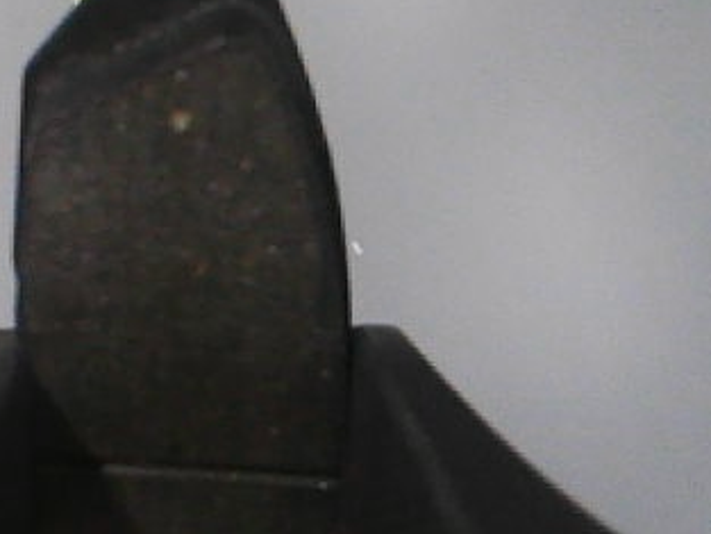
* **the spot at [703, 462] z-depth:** 1.28 m.
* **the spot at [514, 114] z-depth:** 1.52 m.
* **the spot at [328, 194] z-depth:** 0.12 m.
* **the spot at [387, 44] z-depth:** 1.56 m.
